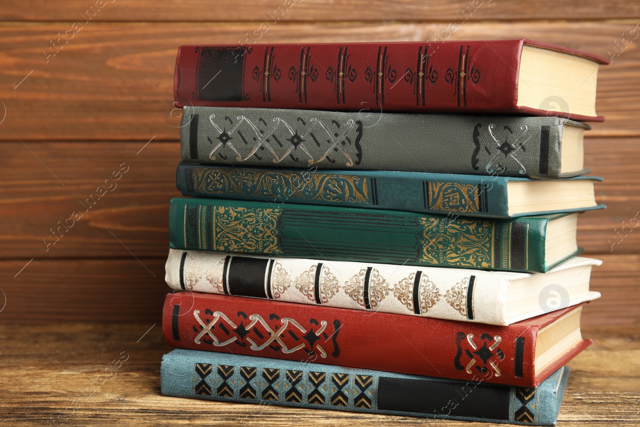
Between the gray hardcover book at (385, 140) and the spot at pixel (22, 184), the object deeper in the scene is the spot at pixel (22, 184).
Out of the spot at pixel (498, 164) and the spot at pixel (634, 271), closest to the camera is the spot at pixel (498, 164).
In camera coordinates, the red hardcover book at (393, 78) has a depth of 49.3 centimetres.
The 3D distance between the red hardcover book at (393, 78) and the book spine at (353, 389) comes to 15.8 centimetres.
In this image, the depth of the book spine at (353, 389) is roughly 50.1 centimetres.
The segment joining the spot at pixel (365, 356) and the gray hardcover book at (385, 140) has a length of 11.1 centimetres.
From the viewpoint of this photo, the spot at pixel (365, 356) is 50.3 centimetres away.
